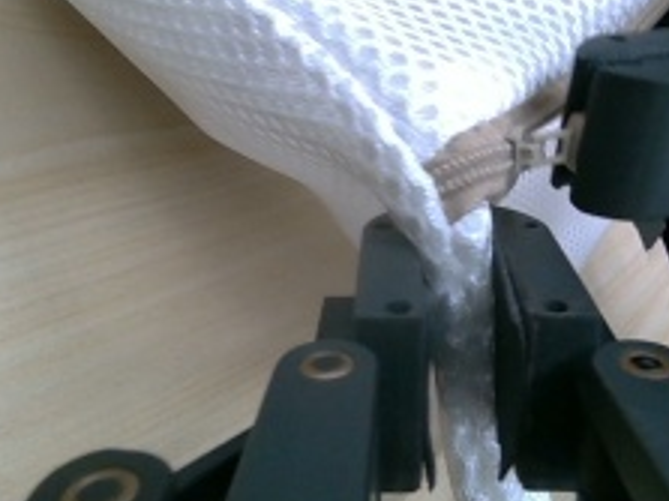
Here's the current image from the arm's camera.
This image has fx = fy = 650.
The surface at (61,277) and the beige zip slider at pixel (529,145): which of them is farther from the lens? The surface at (61,277)
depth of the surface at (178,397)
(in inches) 6.6 in
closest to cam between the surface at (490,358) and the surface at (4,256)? The surface at (490,358)
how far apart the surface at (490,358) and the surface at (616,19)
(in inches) 3.3 in
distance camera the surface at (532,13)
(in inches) 5.0 in
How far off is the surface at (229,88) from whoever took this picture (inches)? 4.6 in
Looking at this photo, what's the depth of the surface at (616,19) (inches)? 5.2 in
